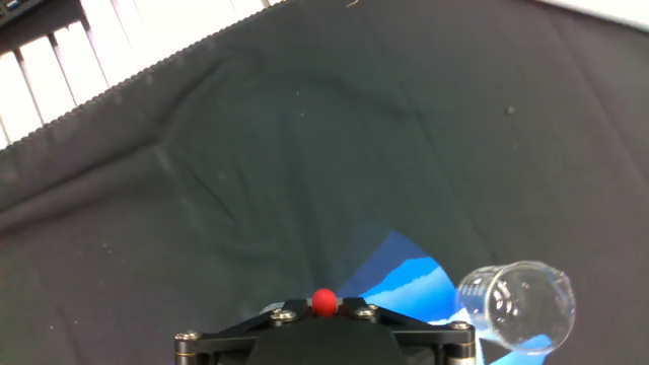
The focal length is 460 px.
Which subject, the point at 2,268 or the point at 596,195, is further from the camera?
the point at 596,195

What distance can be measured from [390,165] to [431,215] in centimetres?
7.2

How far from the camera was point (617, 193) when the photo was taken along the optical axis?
1.759 ft

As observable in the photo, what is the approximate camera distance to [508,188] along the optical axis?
0.528 metres

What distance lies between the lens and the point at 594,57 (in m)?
0.565

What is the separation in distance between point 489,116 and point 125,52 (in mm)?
427

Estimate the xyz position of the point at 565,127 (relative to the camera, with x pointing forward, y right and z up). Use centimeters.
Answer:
(54.6, 28.1, 7.3)

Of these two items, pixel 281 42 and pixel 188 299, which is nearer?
pixel 188 299

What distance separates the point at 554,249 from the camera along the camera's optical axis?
519 mm

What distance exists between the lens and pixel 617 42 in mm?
571

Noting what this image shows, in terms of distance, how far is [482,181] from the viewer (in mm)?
527

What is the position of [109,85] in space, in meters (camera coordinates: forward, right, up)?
(0.515, -0.246, 0.115)

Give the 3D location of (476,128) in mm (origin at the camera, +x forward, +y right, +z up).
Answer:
(539, 173, 71)

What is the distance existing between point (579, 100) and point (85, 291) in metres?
0.597

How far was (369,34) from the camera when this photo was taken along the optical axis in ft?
1.803

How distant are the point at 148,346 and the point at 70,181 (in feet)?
0.629

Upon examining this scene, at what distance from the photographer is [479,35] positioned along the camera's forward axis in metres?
0.560

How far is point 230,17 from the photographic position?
1.775 ft

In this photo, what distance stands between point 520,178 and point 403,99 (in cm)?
16.4

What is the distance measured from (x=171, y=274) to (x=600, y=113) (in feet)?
1.736

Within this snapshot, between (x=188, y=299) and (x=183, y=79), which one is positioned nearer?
(x=188, y=299)
